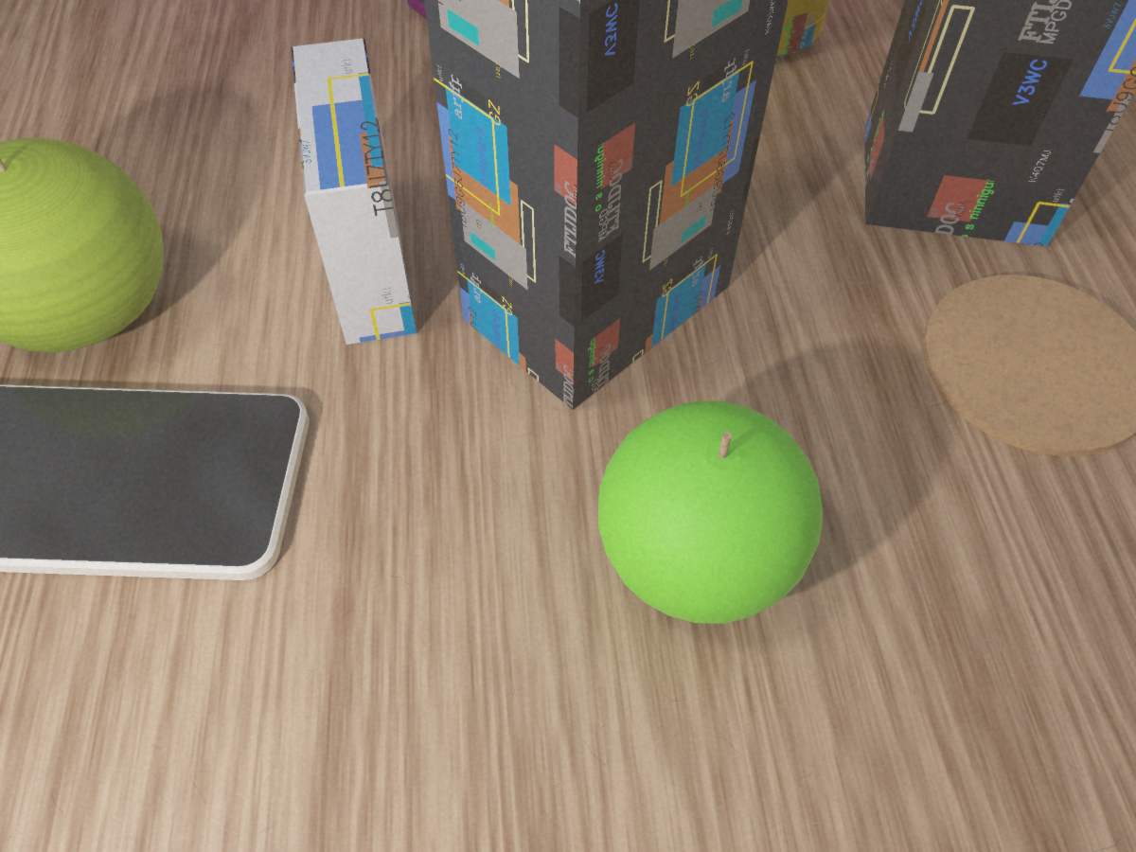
From the camera, how far is the coaster @ (1035, 364)? Roughly is fine. -> 38 cm
In this photo, does the spot at pixel (191, 232) lie less than 100 cm from the point the shot was taken from? True or false? -> true
farther from camera: the box @ (350, 189) or the spot at pixel (540, 112)? -> the box @ (350, 189)
What distance separates the box @ (350, 189) from the coaster @ (1035, 364)? Roughly is fine. -> 27 cm
The spot at pixel (804, 582) is how far from the spot at pixel (1002, 204)? Roughly is fine. -> 20 cm
How far off is the spot at pixel (804, 582) from whoever took this picture? Roughly is fine. -> 33 cm
I'm trying to tell which is farther from the camera, the spot at pixel (20, 269) or the spot at pixel (1002, 204). -> the spot at pixel (1002, 204)
What's the depth of the spot at pixel (113, 232) in this frame? Roughly is fine. -> 35 cm
